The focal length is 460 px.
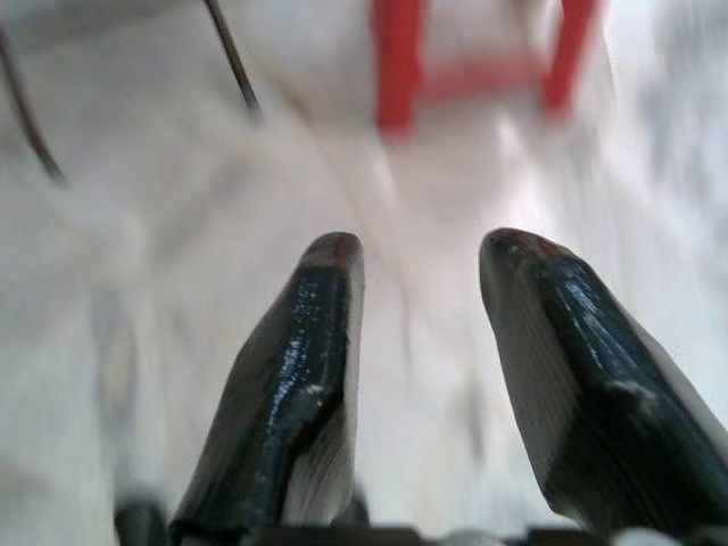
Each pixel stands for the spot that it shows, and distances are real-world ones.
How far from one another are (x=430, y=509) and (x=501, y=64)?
0.772m

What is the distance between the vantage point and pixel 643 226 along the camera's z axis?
2.501 feet

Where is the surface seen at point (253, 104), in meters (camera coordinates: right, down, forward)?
(-0.212, -0.321, 0.903)

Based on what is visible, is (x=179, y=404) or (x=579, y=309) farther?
(x=179, y=404)

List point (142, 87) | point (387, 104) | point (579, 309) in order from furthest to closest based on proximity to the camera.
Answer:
point (142, 87), point (387, 104), point (579, 309)

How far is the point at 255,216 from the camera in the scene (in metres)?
0.838

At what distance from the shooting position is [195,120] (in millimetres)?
909

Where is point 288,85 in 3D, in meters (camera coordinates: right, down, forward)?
(-0.144, -0.358, 0.908)

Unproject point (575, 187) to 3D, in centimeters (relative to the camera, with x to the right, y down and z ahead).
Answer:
(37.2, -13.9, 79.4)

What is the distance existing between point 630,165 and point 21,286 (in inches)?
44.84

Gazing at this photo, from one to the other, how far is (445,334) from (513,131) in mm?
400

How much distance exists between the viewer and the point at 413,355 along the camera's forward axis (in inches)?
27.56

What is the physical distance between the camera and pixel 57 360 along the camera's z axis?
811 millimetres

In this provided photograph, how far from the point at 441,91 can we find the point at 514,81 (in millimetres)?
135

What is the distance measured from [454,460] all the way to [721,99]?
783mm

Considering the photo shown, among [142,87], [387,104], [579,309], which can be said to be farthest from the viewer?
[142,87]

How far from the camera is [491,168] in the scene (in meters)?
0.817

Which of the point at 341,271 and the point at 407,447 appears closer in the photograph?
the point at 341,271

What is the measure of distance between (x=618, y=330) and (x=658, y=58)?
101.4 cm

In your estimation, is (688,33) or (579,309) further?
(688,33)

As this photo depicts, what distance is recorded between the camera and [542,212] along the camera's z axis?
2.579 ft

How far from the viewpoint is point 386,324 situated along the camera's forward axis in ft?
2.401

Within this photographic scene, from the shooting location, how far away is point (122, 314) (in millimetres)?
815
